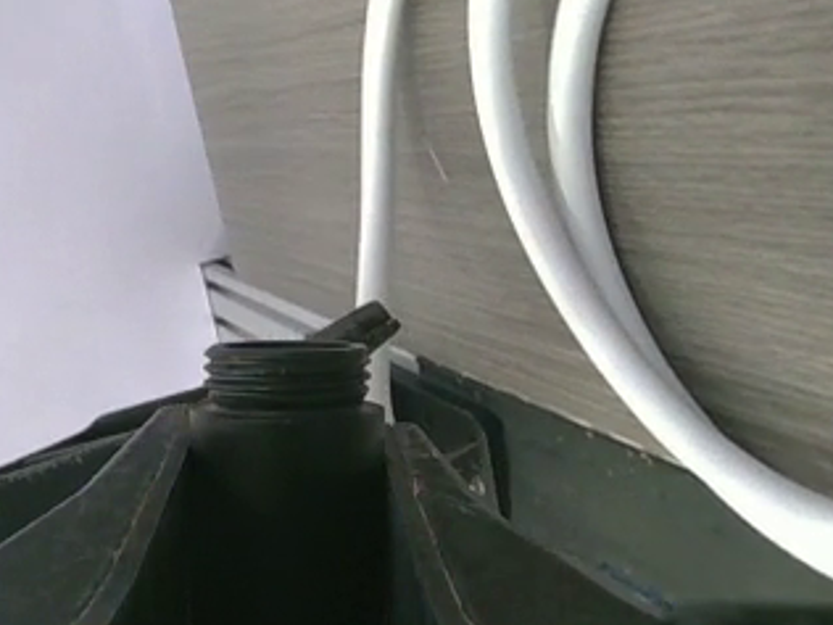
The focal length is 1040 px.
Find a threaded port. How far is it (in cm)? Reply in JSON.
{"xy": [259, 378], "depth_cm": 13.3}
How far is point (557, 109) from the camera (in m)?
0.324
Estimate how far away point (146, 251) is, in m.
0.788
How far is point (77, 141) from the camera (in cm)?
75.1
